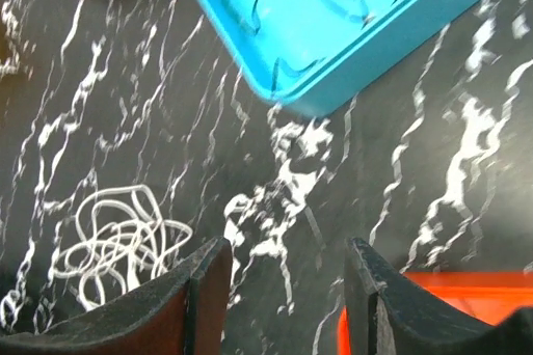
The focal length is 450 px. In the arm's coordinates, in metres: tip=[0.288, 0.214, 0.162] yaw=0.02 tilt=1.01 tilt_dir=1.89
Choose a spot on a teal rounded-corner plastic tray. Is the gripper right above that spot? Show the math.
Teal rounded-corner plastic tray: at (324, 7)
Where the gripper would land: (391, 236)
Error right in the image ~ -0.040 m
Error up in the image ~ 0.153 m
Image right, in the arm's axes = (cos(yaw), sin(yaw)) = (cos(0.02), sin(0.02)) = (1.000, 0.020)
Image up, in the arm's axes = (-sin(yaw), cos(yaw)) = (-0.020, 1.000)
Move = error right * image right + error up * image up = -0.040 * (1.000, 0.020) + 0.153 * (-0.020, 1.000) = (-0.043, 0.152) m
Target = tip + move = (0.288, 0.214) + (-0.043, 0.152) = (0.245, 0.366) m
Length of the move = sqrt((-0.043)**2 + 0.152**2) = 0.158 m
Lined up (within 0.02 m)? 0.158 >= 0.02, so no
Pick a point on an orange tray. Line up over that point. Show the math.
Orange tray: at (486, 293)
Where the gripper would land: (391, 236)
Error right in the image ~ 0.059 m
Error up in the image ~ -0.025 m
Image right, in the arm's axes = (cos(yaw), sin(yaw)) = (cos(0.02), sin(0.02)) = (1.000, 0.020)
Image up, in the arm's axes = (-sin(yaw), cos(yaw)) = (-0.020, 1.000)
Move = error right * image right + error up * image up = 0.059 * (1.000, 0.020) + (-0.025) * (-0.020, 1.000) = (0.059, -0.024) m
Target = tip + move = (0.288, 0.214) + (0.059, -0.024) = (0.347, 0.190) m
Length of the move = sqrt(0.059**2 + (-0.024)**2) = 0.064 m
Lined up to begin with (within 0.02 m)? 0.064 >= 0.02, so no
